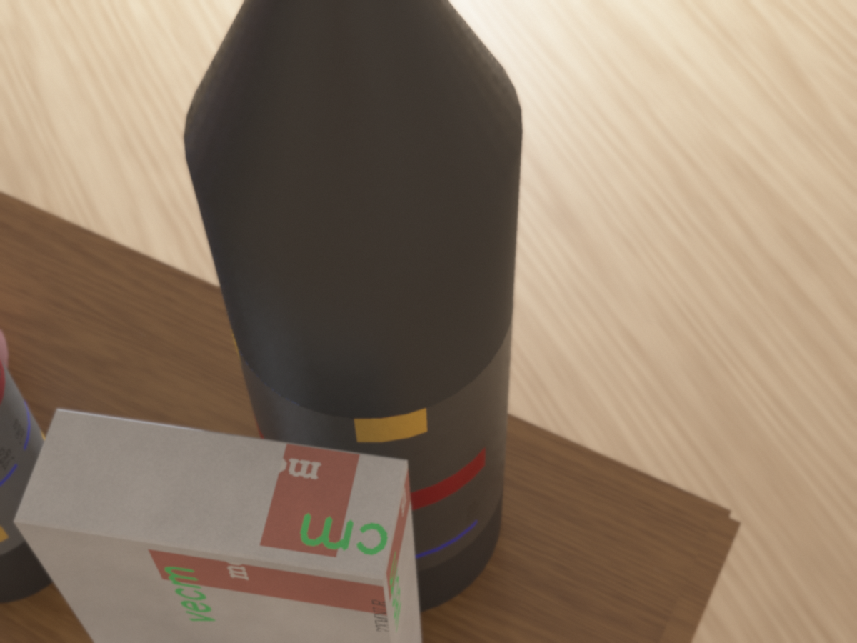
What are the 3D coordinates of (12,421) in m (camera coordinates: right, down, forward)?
(-0.143, 0.034, 0.447)

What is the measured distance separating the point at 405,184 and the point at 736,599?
80.3 centimetres

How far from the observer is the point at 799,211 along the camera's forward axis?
4.072ft

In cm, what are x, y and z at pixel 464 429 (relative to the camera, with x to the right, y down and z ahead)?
(1.1, 3.4, 40.4)

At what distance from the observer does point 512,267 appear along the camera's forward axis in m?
0.370

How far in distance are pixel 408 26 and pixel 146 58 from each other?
3.742 ft

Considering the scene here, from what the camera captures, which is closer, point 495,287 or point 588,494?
point 495,287

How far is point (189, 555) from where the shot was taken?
0.343 meters

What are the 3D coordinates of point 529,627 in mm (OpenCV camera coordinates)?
(39, 118, 503)

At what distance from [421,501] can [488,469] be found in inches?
1.18

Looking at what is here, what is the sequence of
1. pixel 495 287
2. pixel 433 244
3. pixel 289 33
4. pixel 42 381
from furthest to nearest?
pixel 42 381
pixel 495 287
pixel 433 244
pixel 289 33

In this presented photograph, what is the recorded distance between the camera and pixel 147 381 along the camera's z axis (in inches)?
22.38

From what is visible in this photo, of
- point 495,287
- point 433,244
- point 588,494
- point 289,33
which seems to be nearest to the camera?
point 289,33

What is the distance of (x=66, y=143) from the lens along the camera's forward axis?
131.1 cm

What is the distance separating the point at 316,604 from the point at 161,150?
100.7 cm

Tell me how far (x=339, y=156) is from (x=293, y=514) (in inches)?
3.91

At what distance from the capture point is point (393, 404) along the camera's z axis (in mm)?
372

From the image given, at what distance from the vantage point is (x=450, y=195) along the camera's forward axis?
31.4 centimetres

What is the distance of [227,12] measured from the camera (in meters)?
1.411

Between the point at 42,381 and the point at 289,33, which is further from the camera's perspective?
the point at 42,381

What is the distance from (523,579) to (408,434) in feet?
0.489

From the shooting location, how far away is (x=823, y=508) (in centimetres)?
106.9
